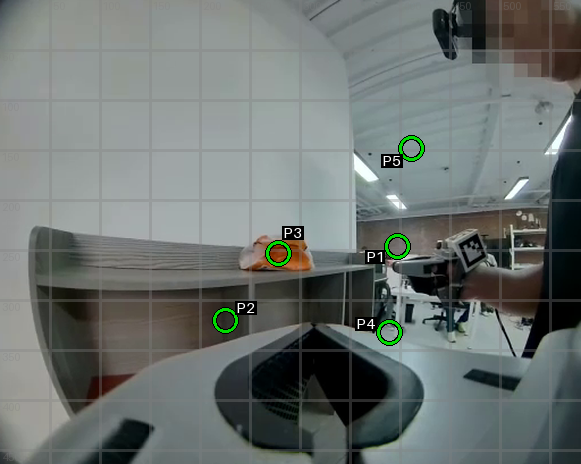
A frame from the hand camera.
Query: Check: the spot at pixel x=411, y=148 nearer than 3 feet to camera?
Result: No
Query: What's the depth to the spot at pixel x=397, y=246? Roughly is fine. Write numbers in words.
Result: Fourteen feet
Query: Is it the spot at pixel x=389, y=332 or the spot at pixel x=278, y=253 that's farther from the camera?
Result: The spot at pixel x=389, y=332
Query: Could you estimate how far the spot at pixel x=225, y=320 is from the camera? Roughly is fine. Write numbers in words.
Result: One foot
